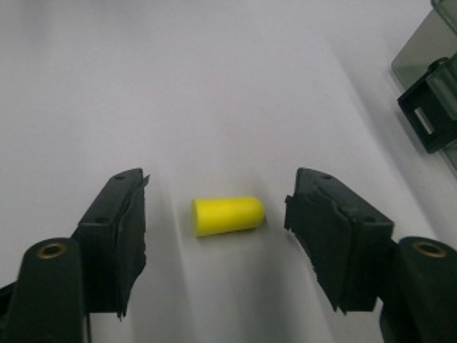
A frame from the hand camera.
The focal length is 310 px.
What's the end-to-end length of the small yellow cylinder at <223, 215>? I'd guess 2.4 cm.
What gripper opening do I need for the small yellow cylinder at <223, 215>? I'd put it at 1.0 cm.
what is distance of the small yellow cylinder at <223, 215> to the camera Somewhere near 10.1 cm.
